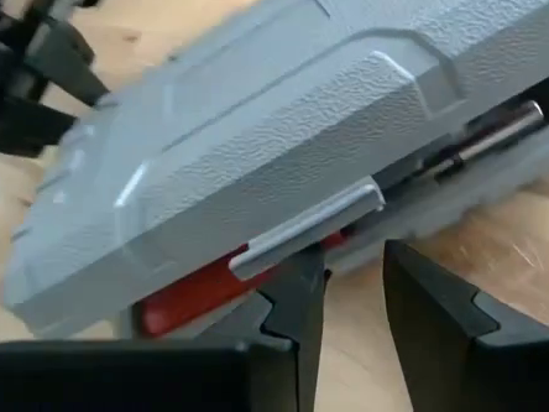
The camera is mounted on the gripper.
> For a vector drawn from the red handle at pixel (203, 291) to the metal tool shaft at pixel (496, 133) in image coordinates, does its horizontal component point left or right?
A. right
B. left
A
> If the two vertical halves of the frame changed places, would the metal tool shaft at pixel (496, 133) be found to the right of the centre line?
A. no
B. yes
A
